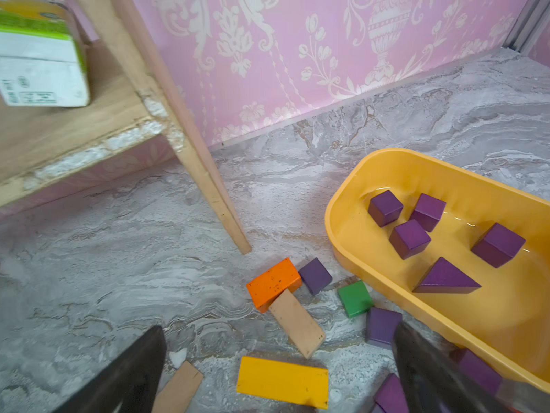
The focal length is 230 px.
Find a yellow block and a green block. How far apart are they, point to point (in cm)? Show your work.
Yellow block: at (283, 381), depth ≈ 22.8 cm
Green block: at (355, 298), depth ≈ 25.8 cm
Difference across the image ≈ 10.4 cm
Depth difference = 25.8 - 22.8 = 3.0 cm
Straight-line distance = √(difference across the image² + depth difference²) = √(10.4² + 3.0²) = 10.8 cm
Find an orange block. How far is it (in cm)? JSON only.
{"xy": [274, 284], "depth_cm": 26.6}
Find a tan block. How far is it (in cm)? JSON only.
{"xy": [296, 324], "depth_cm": 24.0}
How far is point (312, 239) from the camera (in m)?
0.321
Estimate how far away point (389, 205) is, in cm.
29.3
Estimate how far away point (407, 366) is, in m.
0.085
